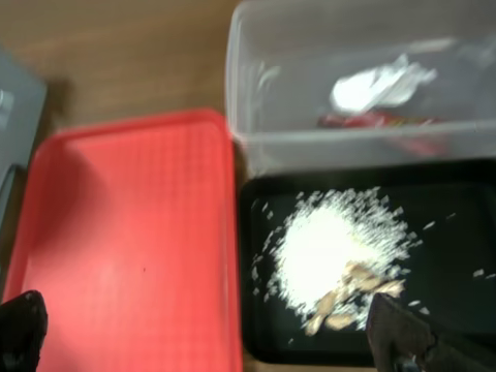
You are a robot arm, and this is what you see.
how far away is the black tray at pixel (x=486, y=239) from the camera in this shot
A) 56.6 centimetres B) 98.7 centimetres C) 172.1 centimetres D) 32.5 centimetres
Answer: D
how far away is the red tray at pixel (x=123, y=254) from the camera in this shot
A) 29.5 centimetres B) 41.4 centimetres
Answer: B
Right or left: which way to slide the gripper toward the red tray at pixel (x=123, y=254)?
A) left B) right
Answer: A
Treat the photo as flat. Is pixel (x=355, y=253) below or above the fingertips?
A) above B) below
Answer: A
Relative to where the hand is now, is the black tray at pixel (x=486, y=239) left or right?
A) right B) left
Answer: A
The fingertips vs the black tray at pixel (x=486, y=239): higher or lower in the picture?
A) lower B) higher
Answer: A
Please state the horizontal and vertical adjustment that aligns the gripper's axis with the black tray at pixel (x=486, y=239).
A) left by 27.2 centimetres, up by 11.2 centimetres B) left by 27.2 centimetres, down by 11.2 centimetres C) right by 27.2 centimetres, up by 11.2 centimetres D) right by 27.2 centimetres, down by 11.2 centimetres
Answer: D
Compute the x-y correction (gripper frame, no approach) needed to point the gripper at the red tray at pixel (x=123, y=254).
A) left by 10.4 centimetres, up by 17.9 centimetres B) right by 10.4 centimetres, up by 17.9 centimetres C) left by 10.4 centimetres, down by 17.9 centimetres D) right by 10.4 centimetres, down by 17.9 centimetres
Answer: C
